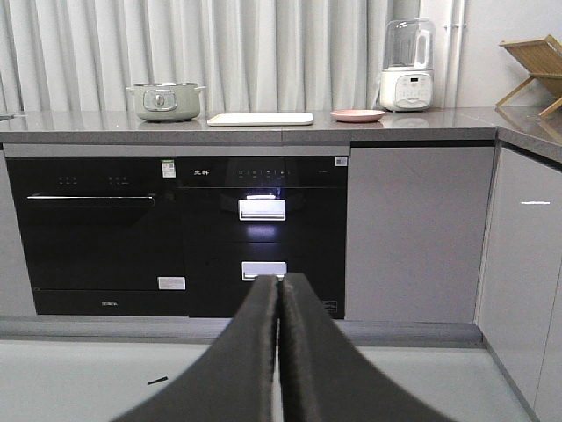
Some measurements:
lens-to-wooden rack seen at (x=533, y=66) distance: 5.8 ft
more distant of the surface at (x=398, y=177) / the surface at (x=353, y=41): the surface at (x=353, y=41)
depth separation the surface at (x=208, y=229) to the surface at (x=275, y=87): 1.4 ft
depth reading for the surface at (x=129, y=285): 5.3 ft
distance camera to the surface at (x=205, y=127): 4.9 ft
